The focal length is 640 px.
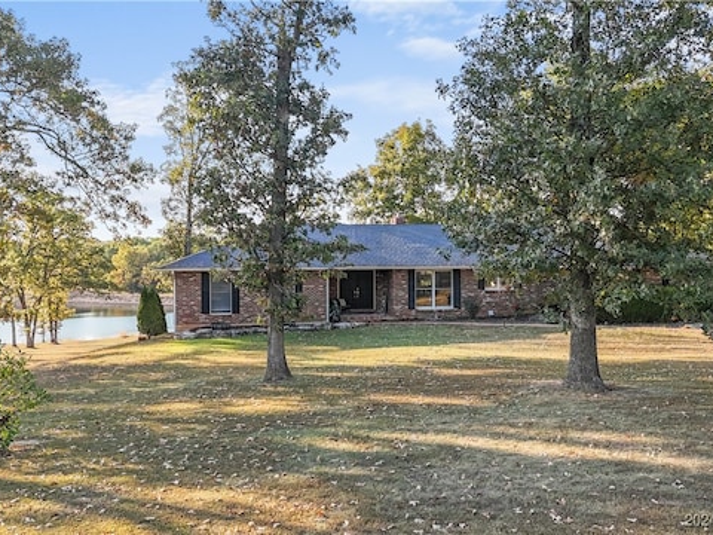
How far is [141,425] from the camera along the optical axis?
8.91 m

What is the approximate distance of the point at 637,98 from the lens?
28.9 feet

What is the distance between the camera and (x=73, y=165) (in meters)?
16.6

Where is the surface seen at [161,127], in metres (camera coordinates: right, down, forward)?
(-9.93, -7.16, 33.06)

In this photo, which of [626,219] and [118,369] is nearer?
[626,219]

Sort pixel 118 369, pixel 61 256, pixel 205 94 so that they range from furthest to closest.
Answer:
pixel 61 256 > pixel 118 369 > pixel 205 94

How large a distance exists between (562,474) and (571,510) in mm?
915

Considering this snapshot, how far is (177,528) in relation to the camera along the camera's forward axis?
503 centimetres

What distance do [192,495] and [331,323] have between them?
18.2 metres

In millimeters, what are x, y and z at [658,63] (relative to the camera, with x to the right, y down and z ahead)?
(4467, -3018, 9212)

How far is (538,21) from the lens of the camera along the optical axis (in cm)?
971

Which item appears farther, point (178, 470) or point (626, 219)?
point (626, 219)

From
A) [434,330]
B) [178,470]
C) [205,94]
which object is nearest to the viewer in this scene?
[178,470]

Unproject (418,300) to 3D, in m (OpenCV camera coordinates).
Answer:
(2.46, 1.33, 25.22)

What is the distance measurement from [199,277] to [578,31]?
684 inches

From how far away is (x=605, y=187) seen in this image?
799 cm

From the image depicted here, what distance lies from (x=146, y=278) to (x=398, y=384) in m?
34.4

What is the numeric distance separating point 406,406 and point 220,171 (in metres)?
5.54

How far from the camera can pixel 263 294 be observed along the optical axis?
40.8 ft

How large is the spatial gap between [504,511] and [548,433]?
8.65 feet

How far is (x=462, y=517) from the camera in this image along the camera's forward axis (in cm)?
499

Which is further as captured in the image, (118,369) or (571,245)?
(118,369)

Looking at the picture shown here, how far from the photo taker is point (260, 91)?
11.6m
